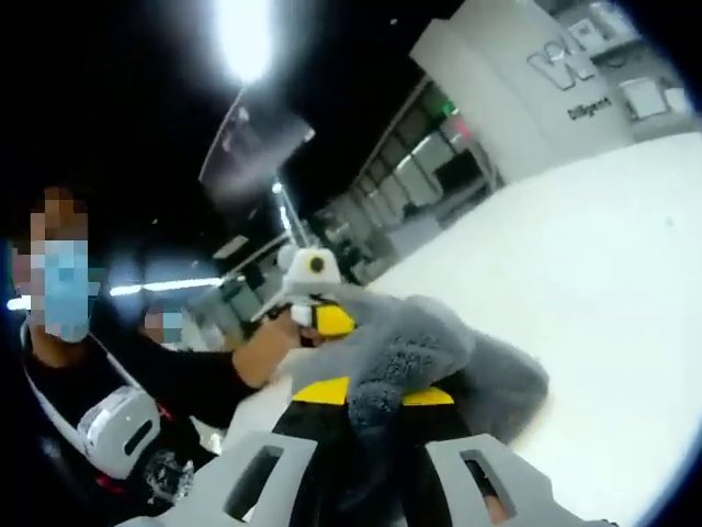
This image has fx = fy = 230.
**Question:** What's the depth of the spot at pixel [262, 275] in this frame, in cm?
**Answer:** 420.8

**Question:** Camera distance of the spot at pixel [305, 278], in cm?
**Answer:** 33.0

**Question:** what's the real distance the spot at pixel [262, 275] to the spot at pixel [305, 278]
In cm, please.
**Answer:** 432.7

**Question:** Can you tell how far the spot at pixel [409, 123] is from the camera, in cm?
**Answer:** 361.2

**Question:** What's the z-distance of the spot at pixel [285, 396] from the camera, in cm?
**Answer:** 32.4

